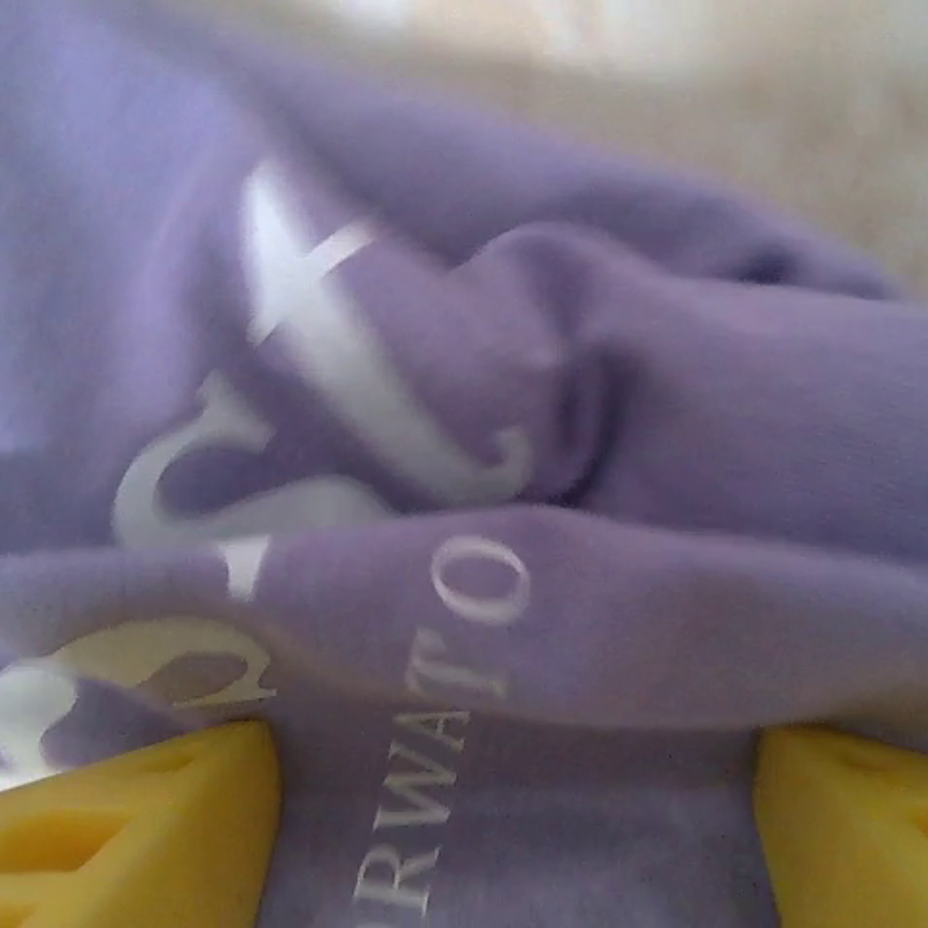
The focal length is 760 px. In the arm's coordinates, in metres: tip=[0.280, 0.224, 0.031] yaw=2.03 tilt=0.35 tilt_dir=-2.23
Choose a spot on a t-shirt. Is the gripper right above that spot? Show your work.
T-shirt: at (459, 445)
Spot straight below the gripper: (517, 759)
Gap right in the picture ~ -0.006 m
Gap up in the picture ~ 0.038 m
Picture right, in the arm's axes = (cos(yaw), sin(yaw)) = (cos(2.03), sin(2.03)) = (-0.443, 0.896)
Picture up, in the arm's axes = (-sin(yaw), cos(yaw)) = (-0.896, -0.443)
Move = gap right * picture right + gap up * picture up = -0.006 * (-0.443, 0.896) + 0.038 * (-0.896, -0.443) = (-0.031, -0.022) m
Target = tip + move = (0.280, 0.224) + (-0.031, -0.022) = (0.249, 0.202) m
Length of the move = sqrt((-0.031)**2 + (-0.022)**2) = 0.038 m
Lined up (within 0.02 m)? 0.038 >= 0.02, so no
